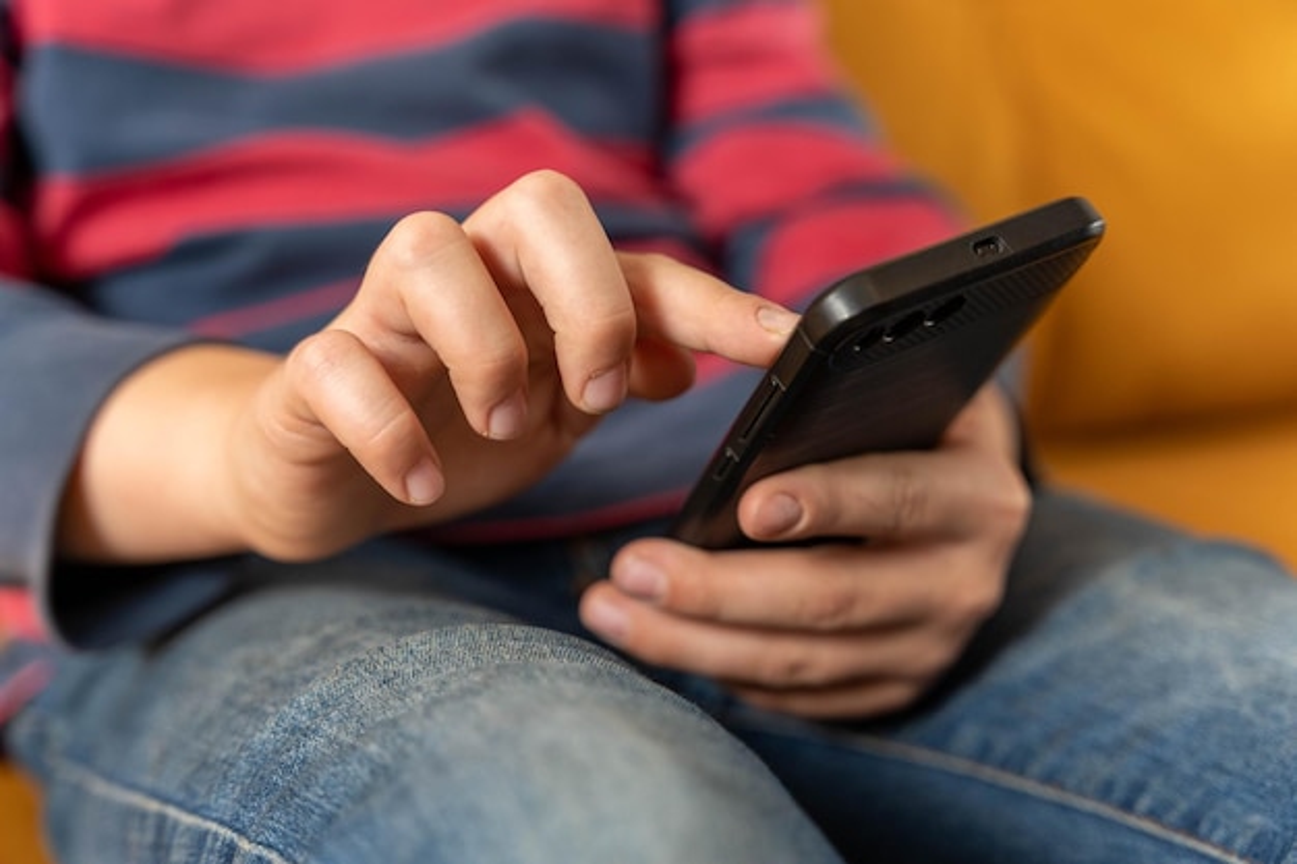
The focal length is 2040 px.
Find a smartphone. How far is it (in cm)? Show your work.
Position in the image: (891, 355)
Edges: (672, 529), (1090, 206)
Apparent size = √((1090 − 672)² + (529 − 206)²) = 528 px
Real size ≈ 11.5 cm
Depth = focal length × real size / apparent size = 2040 × 11.5 / 528 = 44.4 cm
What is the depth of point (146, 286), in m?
0.60
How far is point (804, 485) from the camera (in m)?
0.48
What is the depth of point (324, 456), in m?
0.45
